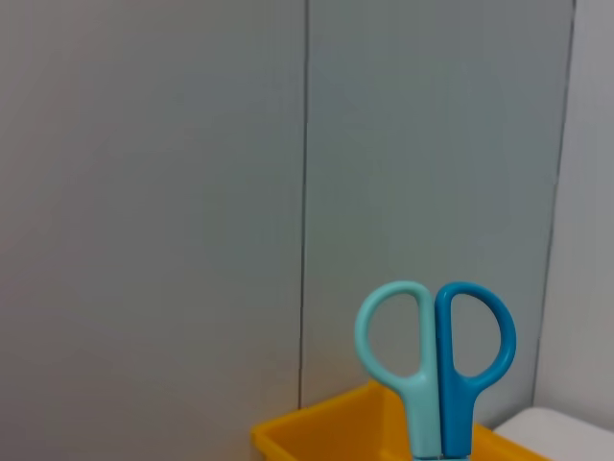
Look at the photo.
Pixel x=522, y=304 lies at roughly 67.7 centimeters from the camera.
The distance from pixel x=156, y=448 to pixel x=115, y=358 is 6.9 centimeters.
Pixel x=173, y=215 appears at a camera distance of 34.2 centimeters.
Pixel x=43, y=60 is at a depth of 28.1 centimeters.
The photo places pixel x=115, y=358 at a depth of 33.1 centimeters.
